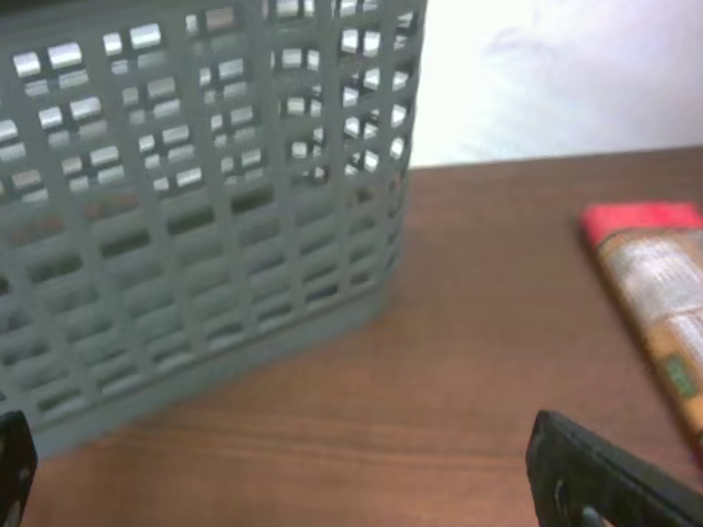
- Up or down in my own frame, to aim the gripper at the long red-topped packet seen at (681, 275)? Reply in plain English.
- For pointing at the long red-topped packet seen at (681, 275), the required vertical shift in the gripper frame is down.
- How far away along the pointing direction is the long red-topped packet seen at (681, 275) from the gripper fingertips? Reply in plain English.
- The forward offset of the long red-topped packet seen at (681, 275) from the gripper's fingertips along the tool axis is 220 millimeters.
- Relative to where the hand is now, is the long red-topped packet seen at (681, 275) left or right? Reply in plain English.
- Relative to the end effector, the long red-topped packet seen at (681, 275) falls on the right.
